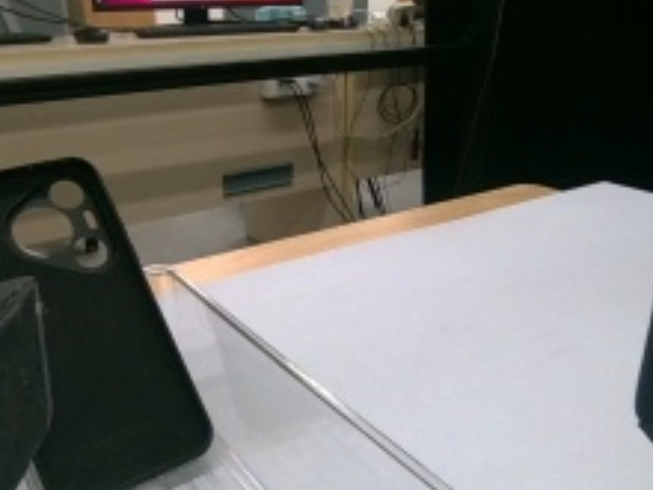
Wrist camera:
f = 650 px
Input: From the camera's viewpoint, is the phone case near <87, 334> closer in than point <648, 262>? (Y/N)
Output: Y
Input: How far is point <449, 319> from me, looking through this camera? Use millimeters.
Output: Depth: 439 mm.
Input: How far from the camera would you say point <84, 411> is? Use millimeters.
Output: Somewhere near 277 mm.
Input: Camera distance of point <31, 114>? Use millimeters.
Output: 1334 mm, roughly.
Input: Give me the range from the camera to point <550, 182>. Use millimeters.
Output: It's roughly 1780 mm from the lens.
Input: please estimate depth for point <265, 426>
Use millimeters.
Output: Estimated at 279 mm.
